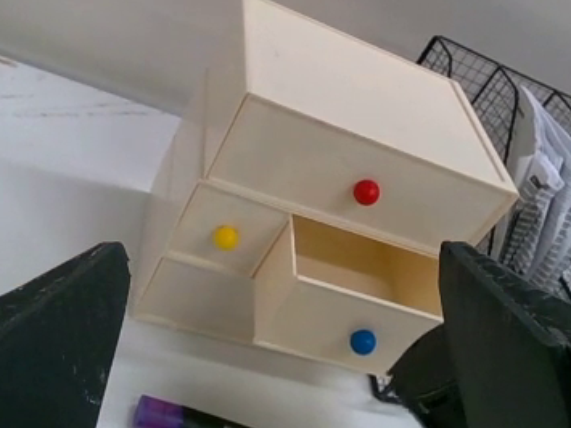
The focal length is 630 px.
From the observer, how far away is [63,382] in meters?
0.113

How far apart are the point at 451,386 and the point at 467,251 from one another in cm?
18.0

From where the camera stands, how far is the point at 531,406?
89 millimetres

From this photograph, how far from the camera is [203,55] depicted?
2.499 feet

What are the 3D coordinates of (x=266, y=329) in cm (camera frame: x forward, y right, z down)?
(45.3, -1.4, 8.1)

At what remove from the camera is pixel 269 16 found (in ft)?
1.666

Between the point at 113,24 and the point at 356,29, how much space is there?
28.7cm

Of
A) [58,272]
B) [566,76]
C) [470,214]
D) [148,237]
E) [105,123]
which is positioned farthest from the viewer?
[566,76]

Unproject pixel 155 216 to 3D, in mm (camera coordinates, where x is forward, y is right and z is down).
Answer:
(574, -118, 2)

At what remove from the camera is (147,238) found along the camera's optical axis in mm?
575

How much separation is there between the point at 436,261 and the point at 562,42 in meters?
0.434

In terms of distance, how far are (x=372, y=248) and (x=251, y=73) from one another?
222mm

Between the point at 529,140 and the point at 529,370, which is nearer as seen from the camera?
the point at 529,370

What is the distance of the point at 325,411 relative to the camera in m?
0.558

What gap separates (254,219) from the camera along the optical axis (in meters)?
0.472

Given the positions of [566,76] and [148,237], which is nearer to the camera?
[148,237]

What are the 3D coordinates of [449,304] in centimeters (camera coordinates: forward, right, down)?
(13.9, 3.6, 2.0)

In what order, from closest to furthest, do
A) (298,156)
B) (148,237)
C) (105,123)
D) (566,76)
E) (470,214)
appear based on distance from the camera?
(298,156) < (470,214) < (148,237) < (105,123) < (566,76)

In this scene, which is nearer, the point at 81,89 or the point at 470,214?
the point at 470,214

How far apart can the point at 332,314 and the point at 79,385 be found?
339 millimetres

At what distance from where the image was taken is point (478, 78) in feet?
2.632

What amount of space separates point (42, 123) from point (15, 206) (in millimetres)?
132

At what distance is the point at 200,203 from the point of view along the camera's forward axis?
45.8 centimetres
